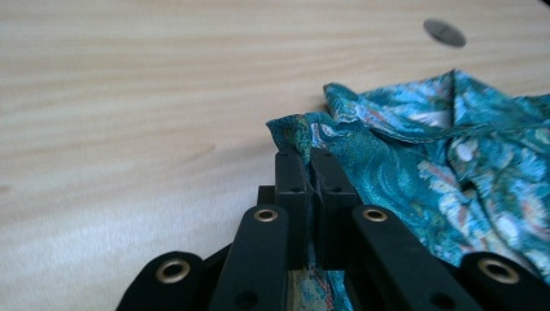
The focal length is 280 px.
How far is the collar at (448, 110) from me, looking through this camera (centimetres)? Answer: 22.8 centimetres from the camera.
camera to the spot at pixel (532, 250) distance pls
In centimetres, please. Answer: Approximately 16.7 centimetres.
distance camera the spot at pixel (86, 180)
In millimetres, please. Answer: It's roughly 141 millimetres from the lens.
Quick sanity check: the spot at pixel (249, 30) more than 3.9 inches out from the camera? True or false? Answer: True
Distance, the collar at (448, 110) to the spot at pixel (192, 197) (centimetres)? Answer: I get 20.9 centimetres.
